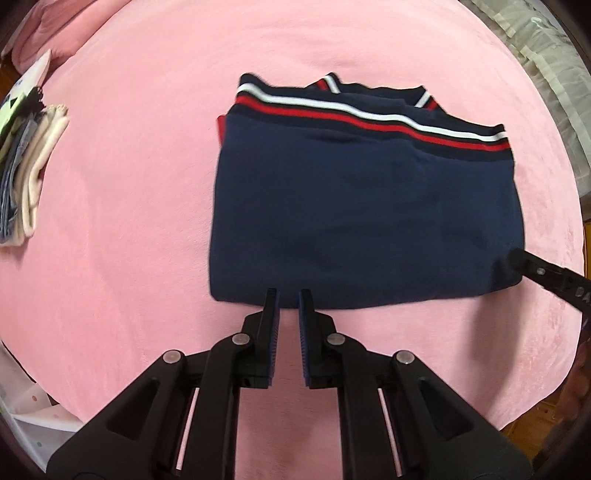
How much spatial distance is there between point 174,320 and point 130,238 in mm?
87

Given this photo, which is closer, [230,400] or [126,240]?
[230,400]

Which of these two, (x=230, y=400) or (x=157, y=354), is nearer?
(x=230, y=400)

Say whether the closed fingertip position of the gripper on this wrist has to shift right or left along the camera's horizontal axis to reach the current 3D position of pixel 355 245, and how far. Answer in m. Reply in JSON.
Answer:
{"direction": "right", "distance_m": 0.046}

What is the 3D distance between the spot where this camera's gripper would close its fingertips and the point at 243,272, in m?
0.04

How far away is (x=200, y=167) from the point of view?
7.16 inches

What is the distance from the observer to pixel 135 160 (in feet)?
0.61

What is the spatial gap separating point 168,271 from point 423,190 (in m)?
0.22

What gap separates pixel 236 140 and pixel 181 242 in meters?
0.10

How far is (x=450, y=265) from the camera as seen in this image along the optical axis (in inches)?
5.96

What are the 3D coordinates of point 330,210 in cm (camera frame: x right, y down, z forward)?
(2.8, -2.1, 16.0)

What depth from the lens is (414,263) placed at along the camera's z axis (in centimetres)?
15.4

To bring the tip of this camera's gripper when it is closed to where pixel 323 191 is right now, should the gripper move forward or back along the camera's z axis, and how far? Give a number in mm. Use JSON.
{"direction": "forward", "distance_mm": 32}

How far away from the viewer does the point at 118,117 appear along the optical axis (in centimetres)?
20.3

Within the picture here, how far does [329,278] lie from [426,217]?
3.65 inches

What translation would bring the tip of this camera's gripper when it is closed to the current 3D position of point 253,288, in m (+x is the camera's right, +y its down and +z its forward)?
(-0.026, 0.000, 0.023)

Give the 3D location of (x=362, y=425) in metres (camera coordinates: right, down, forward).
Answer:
(0.018, 0.047, 0.040)

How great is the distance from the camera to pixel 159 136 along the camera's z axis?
194 millimetres

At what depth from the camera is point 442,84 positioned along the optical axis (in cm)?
20.3

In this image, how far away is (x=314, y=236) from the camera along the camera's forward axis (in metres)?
0.16

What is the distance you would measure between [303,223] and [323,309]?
0.06 metres

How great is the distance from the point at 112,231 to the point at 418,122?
0.32m

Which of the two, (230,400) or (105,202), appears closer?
(230,400)

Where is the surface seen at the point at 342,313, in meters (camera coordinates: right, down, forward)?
(0.037, 0.054, 0.155)

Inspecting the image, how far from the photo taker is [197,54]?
220 mm
